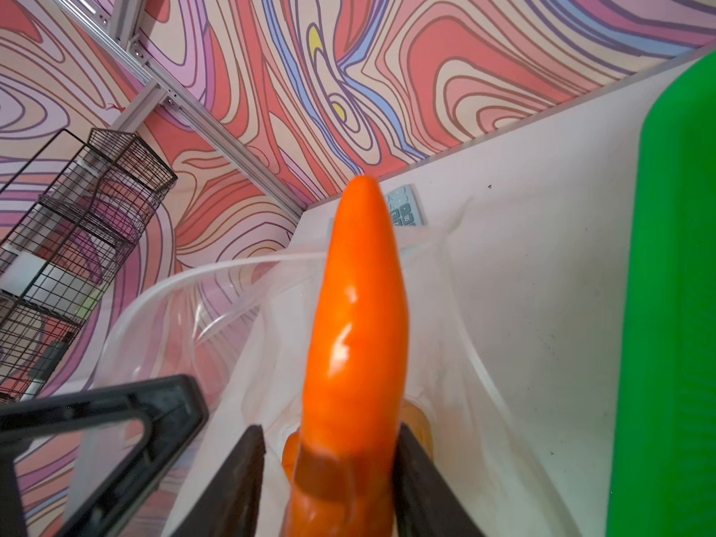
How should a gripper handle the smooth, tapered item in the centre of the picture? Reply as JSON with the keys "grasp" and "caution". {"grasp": "close the fingers on opposite sides of its thicker part", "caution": "it is smooth and rounded, so hold it steadily and lift it clear of the container's rim"}
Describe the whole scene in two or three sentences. A dark gripper is around a shiny orange, carrot-shaped item, with a clear container behind it on a white surface. A bright green object stands at the right, and a black wire basket and a metal bar are at the left. The backdrop is covered in swirling pink, red, cream and blue patterns.
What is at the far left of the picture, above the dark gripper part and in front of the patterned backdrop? a black wire basket
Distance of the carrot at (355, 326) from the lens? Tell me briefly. Looks like 2.6 inches.
